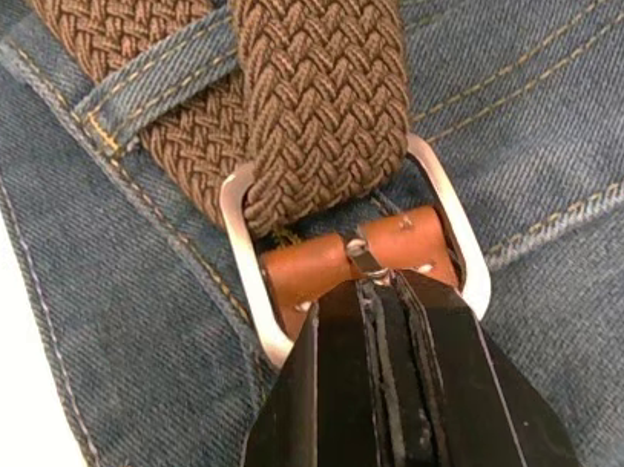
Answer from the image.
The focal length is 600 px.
Query: Camera distance of the buckle at (354, 250)? Give it in inches. Just the number.
Result: 4
Query: How far from the camera would you say the point at (85, 227) is? Give it in inches. Just the number.
Result: 5
Query: At what distance from the camera does the point at (37, 0) appear? Give it in inches. Just the number.
Result: 5
Query: depth of the point at (103, 140)
Give it in inches. Just the number.
Result: 5
Query: What distance is the point at (181, 153) from the camera at? Give it in inches. Just the number.
Result: 5
